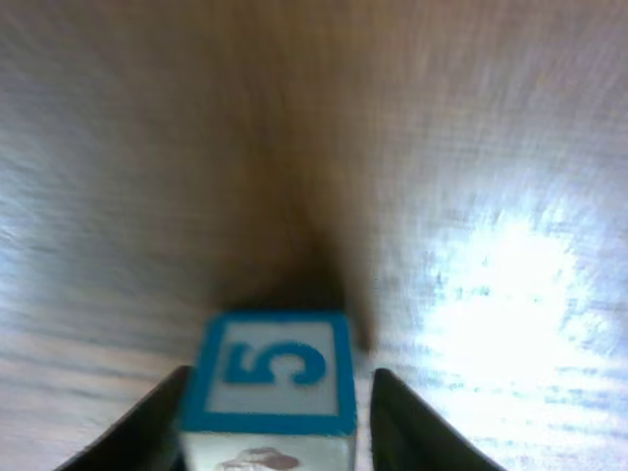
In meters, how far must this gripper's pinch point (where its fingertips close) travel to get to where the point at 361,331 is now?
0.02

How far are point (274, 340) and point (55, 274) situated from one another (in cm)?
5.2

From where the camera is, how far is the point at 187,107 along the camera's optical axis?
0.07m

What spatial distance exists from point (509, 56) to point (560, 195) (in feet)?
0.09

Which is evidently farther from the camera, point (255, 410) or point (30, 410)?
point (30, 410)

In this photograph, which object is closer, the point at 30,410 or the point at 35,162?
the point at 35,162

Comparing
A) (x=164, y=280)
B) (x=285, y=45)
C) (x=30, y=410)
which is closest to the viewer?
(x=285, y=45)

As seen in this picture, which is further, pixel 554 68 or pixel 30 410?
pixel 30 410

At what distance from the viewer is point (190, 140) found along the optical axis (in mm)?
75

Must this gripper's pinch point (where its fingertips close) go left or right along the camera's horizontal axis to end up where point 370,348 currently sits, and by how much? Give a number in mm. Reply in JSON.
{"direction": "right", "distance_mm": 21}

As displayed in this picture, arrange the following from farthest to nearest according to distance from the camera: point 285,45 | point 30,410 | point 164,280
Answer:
point 30,410, point 164,280, point 285,45

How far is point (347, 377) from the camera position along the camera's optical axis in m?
0.08

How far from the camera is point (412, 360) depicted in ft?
0.34

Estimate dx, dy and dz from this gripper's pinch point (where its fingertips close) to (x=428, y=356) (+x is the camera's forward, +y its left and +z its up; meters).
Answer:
(0.007, -0.034, 0.006)

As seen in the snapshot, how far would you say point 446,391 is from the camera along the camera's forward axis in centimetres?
10.8

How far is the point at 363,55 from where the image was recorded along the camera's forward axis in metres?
0.07

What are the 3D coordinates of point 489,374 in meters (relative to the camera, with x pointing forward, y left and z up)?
(0.105, -0.042, -0.033)

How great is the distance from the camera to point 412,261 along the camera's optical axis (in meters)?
0.09

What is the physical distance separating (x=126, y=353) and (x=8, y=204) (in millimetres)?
44

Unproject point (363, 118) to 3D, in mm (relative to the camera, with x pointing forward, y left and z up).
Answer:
(74, -8, 20)

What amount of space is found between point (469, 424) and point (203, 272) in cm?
8.0

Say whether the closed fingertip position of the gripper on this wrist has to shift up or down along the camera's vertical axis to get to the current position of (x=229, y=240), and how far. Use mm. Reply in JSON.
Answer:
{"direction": "up", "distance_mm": 34}

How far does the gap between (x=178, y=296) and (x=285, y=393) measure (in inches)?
1.36

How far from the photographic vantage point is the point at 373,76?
7.0 centimetres

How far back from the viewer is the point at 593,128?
75mm

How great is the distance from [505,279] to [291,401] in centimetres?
5.1

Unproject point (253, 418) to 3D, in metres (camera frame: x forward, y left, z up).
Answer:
(0.071, 0.010, -0.031)
